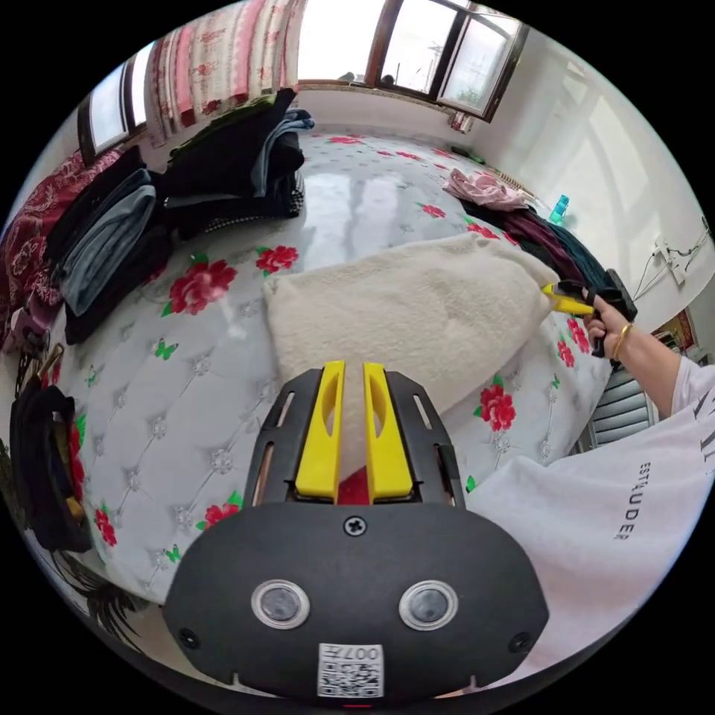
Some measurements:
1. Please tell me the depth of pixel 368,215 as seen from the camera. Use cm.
47.6 centimeters
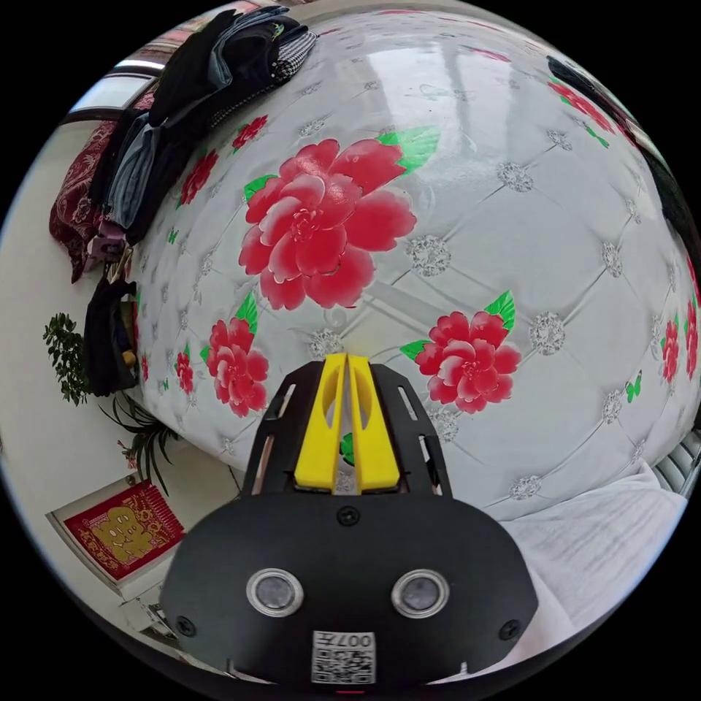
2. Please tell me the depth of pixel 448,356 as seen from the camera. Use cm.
15.9 centimeters
